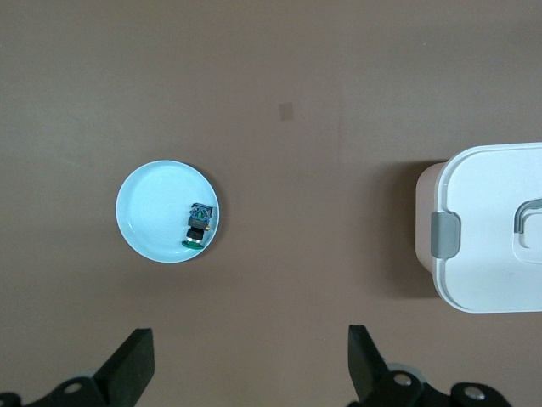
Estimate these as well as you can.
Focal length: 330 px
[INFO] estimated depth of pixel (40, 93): 58.1 cm.
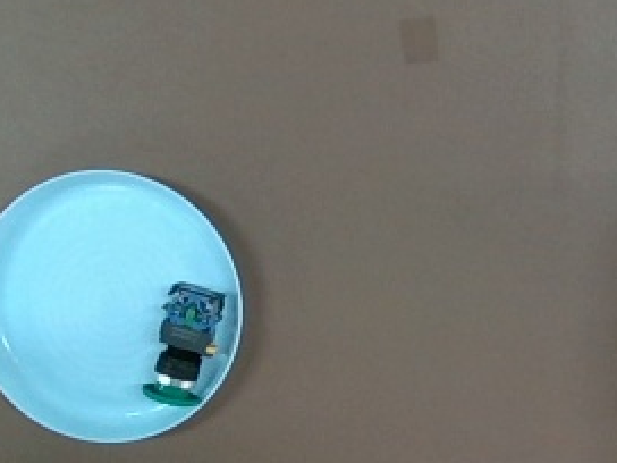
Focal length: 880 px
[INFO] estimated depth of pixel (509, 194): 58.7 cm.
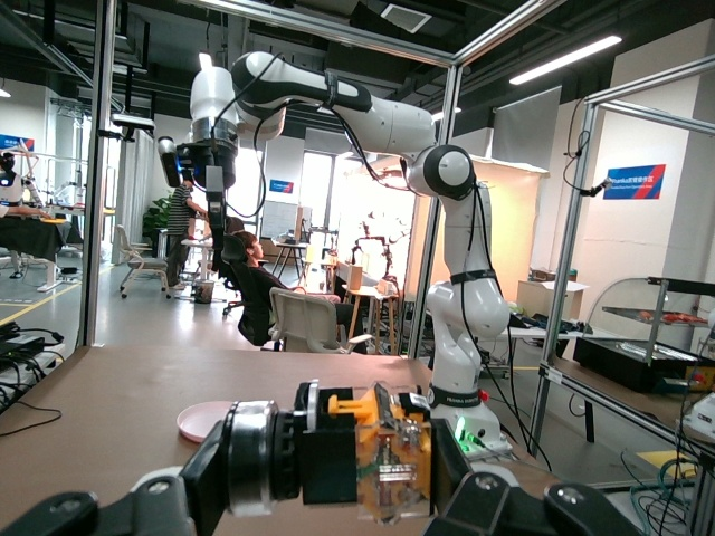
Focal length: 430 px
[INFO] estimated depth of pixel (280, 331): 245.8 cm.
